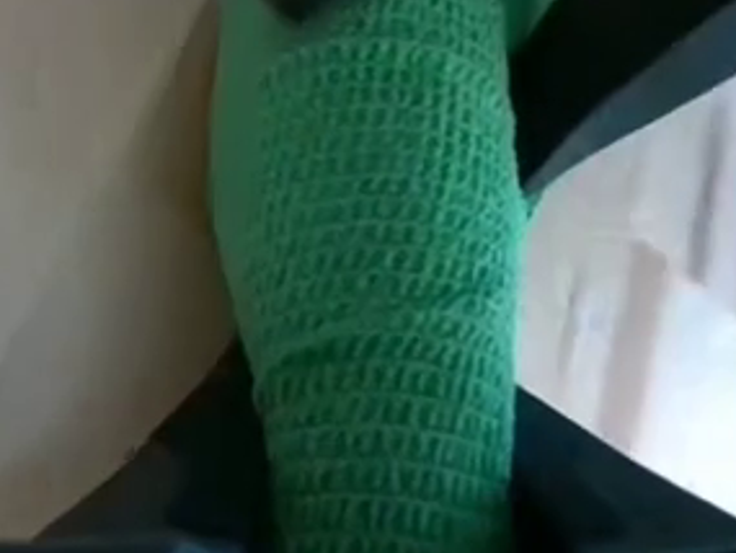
Input: distance camera pixel 148,360
[cm] Roughly is fine. Return JSON.
Output: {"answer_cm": 10}
Input: Which is farther from the spot the photo was taken from, pixel 303,487 or pixel 76,133? Return JSON.
Output: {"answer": "pixel 76,133"}
Input: What's the distance from my viewpoint to pixel 362,140? [cm] Roughly is fine. Return JSON.
Output: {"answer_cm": 8}
Input: Report the depth value at pixel 205,365. [cm] Roughly is fine. Return JSON.
Output: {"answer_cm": 10}
Input: I want to know how far pixel 344,86 is from the camera. [cm] Roughly is fine. Return JSON.
Output: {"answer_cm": 9}
Input: Say the depth of pixel 566,326. [cm] Roughly is fine. Return JSON.
Output: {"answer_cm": 14}
